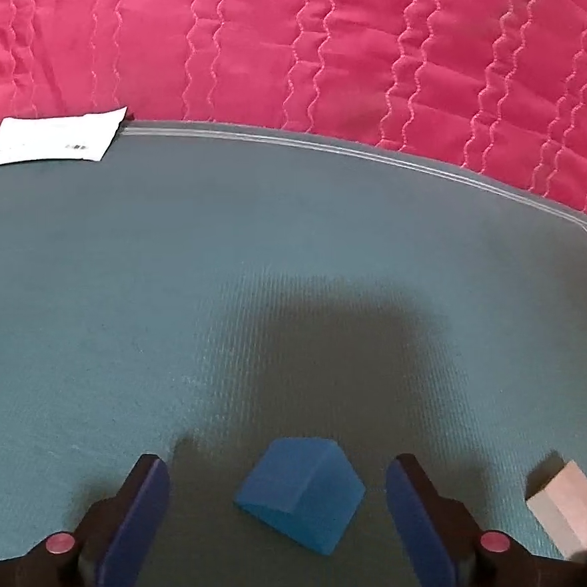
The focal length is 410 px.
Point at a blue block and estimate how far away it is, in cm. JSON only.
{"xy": [302, 490], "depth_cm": 11.7}
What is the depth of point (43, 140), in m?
0.290
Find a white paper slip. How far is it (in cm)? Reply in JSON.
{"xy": [83, 138], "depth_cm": 29.6}
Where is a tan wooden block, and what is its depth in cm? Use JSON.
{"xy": [568, 508], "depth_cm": 12.7}
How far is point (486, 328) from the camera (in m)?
0.212
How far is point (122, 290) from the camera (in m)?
0.188
